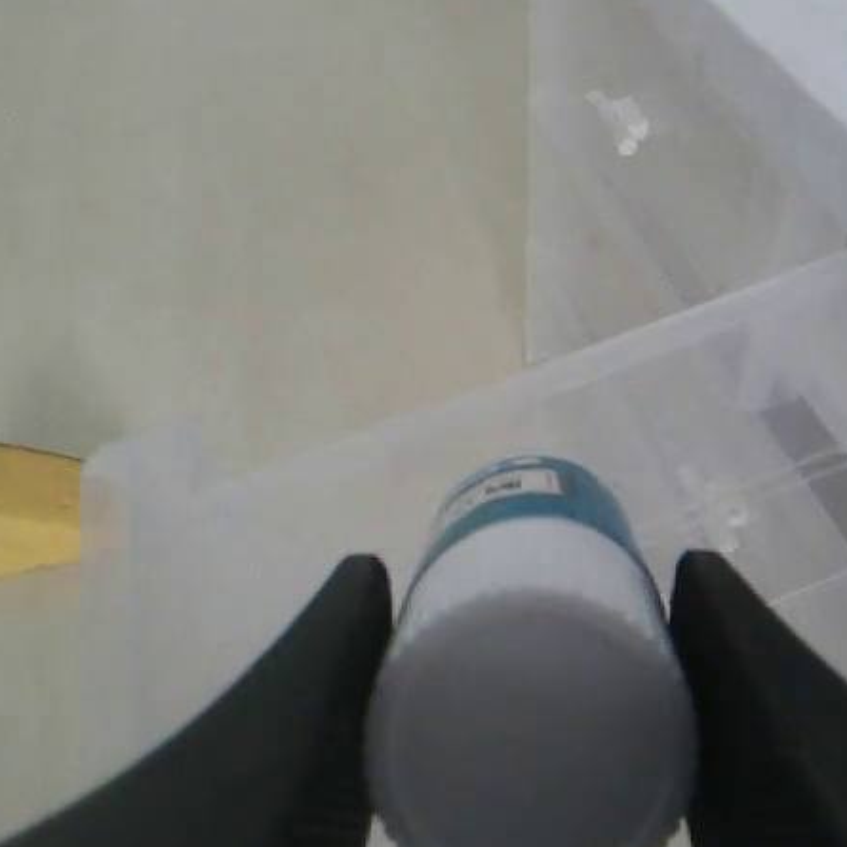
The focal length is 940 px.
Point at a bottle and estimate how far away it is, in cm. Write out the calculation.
Pixel: (528, 659)
Endpoints: (383, 662), (678, 662)
Apparent size = 678 - 383 = 295 px
Actual size: about 2.9 cm
Distance from the camera = focal length * actual size / apparent size = 940 * 2.9 / 295 = 9.2 cm
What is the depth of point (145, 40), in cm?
71.8
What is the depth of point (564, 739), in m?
0.092
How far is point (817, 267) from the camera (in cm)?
18.0
